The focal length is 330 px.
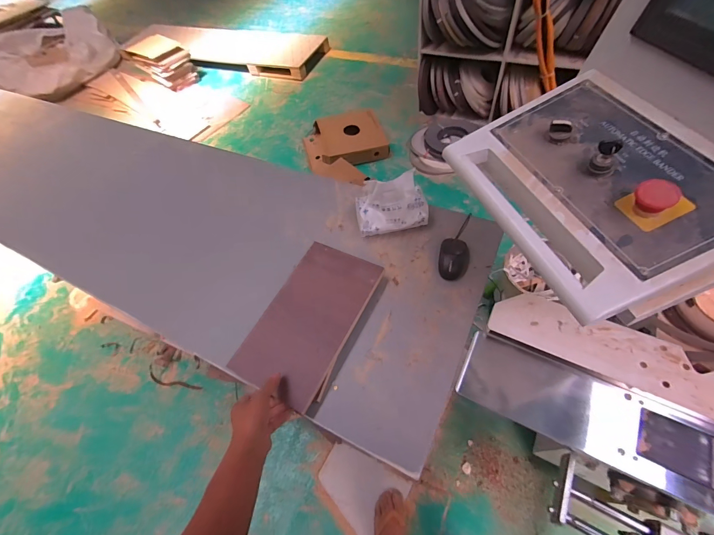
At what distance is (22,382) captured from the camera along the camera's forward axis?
1703 mm

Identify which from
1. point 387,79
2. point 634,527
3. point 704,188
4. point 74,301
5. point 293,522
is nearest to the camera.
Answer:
point 704,188

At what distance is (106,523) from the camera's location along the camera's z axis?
1.362m

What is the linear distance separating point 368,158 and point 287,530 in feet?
6.613

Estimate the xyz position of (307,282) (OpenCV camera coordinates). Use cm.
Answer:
(-11.1, 3.4, 74.7)

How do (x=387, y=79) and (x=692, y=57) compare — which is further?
(x=387, y=79)

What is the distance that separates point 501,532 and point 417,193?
4.085 feet

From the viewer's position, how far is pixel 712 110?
1.258 feet

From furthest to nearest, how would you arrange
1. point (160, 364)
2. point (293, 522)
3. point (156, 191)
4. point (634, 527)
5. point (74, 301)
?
point (74, 301), point (160, 364), point (293, 522), point (156, 191), point (634, 527)

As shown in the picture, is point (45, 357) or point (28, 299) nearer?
point (45, 357)

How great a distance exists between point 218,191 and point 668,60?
1.026m

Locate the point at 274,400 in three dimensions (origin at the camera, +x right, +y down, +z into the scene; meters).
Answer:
(-0.160, 0.257, 0.637)

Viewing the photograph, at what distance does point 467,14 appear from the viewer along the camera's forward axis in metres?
1.730

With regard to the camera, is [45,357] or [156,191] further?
[45,357]

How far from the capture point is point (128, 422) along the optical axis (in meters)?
1.544

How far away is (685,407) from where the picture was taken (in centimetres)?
53.6

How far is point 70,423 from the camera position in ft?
5.110

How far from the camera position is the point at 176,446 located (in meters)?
1.470

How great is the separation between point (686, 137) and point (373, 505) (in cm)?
138.5

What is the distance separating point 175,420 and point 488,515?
137.3 cm

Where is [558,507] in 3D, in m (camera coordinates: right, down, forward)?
(0.353, 0.421, 0.576)

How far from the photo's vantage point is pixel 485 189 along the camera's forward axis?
470 mm

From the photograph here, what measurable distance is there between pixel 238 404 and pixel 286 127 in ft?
7.666
